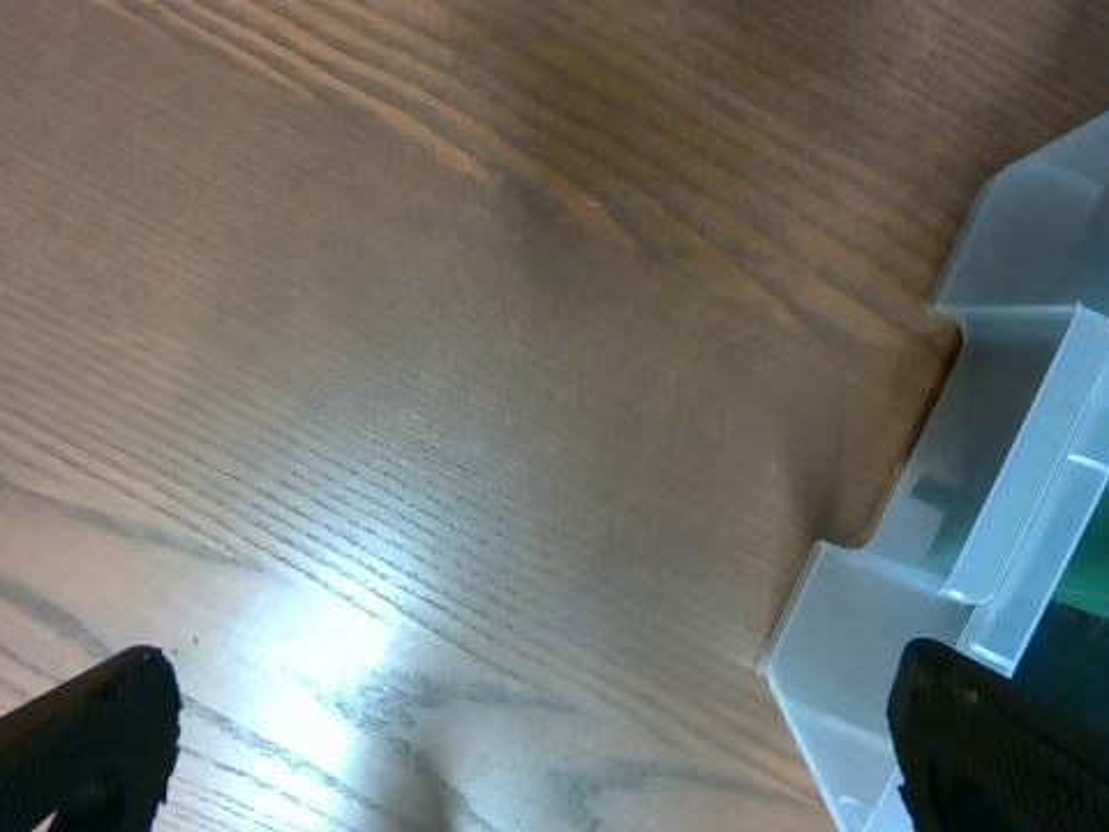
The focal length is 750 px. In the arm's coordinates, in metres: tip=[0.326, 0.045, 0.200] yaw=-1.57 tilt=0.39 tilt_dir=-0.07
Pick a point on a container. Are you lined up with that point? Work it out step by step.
Container: pixel (1100, 223)
Spot straight below the gripper: (500, 465)
Error right in the image ≈ 0.188 m
Error up in the image ≈ 0.088 m
Image right, in the arm's axes = (cos(yaw), sin(yaw)) = (cos(-1.57), sin(-1.57)) = (0.001, -1.000)
Image up, in the arm's axes = (-sin(yaw), cos(yaw)) = (1.000, 0.001)
Move = error right · image right + error up · image up = 0.188 · (0.001, -1.000) + 0.088 · (1.000, 0.001) = (0.088, -0.188) m
Goal = tip + move = (0.326, 0.045) + (0.088, -0.188) = (0.414, -0.143) m
Distance to move = √(0.088² + (-0.188)²) = 0.208 m
Lined up (within 0.02 m)? 0.208 ≥ 0.02, so no
